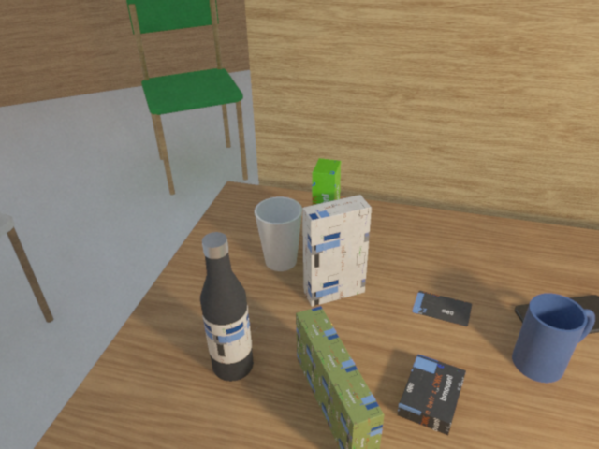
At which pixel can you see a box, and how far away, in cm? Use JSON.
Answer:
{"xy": [335, 249], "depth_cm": 78.8}

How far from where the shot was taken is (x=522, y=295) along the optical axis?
85.7 cm

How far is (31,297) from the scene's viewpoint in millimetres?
2007

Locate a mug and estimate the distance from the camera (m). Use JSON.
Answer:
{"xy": [547, 343], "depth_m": 0.679}

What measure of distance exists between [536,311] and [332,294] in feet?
0.981

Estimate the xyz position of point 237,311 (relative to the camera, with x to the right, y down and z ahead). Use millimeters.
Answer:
(-79, 111, 656)

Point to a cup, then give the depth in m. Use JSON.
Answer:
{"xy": [281, 234], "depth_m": 0.853}

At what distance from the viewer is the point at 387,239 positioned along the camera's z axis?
0.979m

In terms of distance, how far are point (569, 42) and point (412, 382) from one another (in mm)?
749

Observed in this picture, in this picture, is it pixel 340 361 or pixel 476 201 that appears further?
pixel 476 201

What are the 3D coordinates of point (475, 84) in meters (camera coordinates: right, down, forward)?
(0.374, -0.297, 1.110)

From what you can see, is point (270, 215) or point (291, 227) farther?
point (270, 215)

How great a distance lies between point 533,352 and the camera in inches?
27.60

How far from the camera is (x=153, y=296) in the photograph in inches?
34.11

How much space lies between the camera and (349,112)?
122.4 centimetres

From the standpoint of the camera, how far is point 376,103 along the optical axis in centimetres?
119.2

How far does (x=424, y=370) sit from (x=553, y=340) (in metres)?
0.168

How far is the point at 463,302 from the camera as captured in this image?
84.4 centimetres

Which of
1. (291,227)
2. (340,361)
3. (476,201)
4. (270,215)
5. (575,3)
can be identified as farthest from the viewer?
(476,201)

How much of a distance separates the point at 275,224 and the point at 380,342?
0.245 metres
